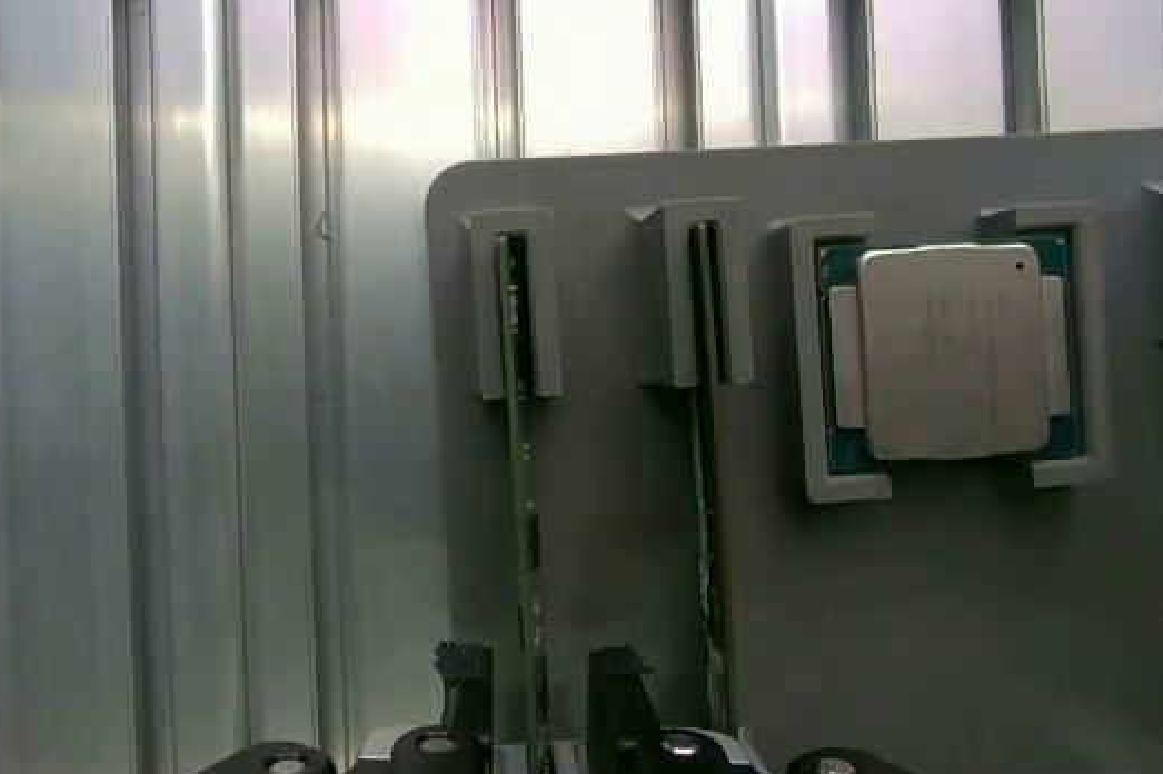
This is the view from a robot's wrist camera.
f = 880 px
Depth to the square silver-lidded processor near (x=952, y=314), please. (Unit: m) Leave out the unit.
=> 0.174
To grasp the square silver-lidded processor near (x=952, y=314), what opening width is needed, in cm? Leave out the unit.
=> 3.7
